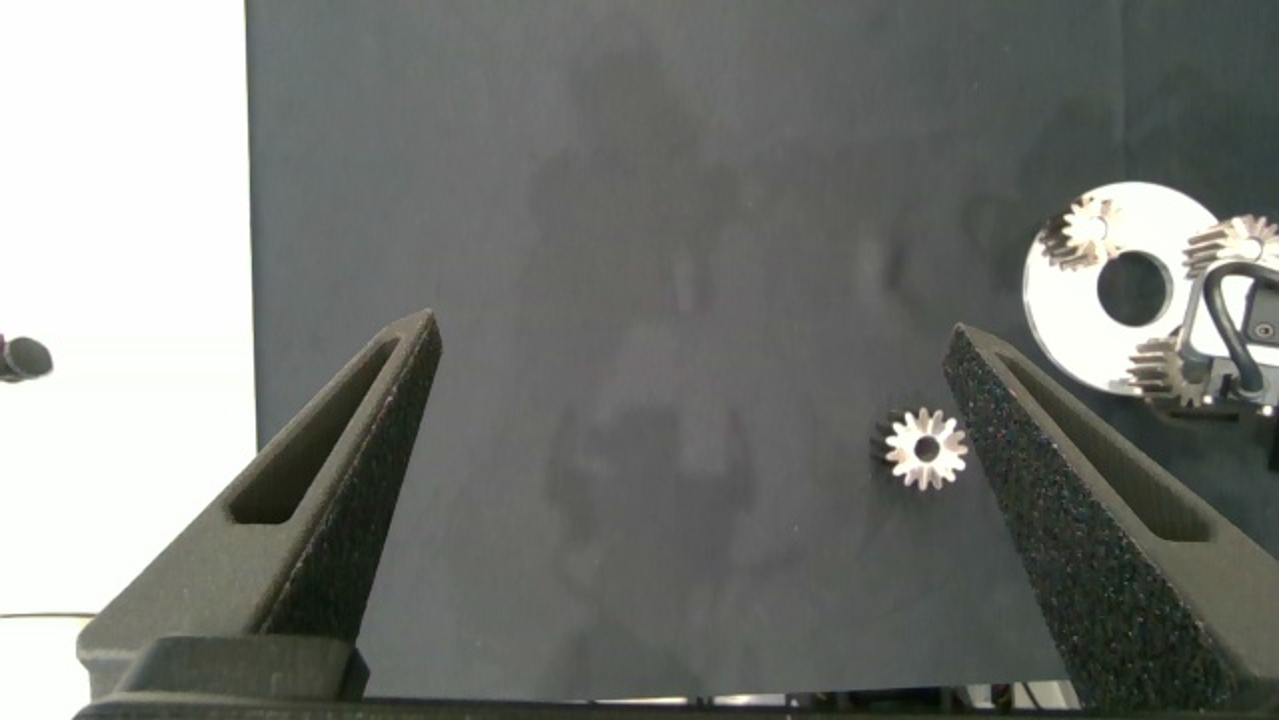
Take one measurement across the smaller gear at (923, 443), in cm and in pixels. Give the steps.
True size: about 4.7 cm
Edges: (917, 413), (932, 486)
Apparent size = sqrt((932 - 917)^2 + (486 - 413)^2) = 75 px
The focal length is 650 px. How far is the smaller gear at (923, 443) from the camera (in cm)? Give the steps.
Depth = focal length * true size / apparent size = 650 * 4.7 / 75 = 40.7 cm
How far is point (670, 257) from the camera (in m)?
0.44
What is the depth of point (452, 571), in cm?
43.0
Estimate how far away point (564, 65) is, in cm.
44.4
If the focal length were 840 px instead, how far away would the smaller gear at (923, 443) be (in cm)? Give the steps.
Depth = focal length * true size / apparent size = 840 * 4.7 / 75 = 52.6 cm
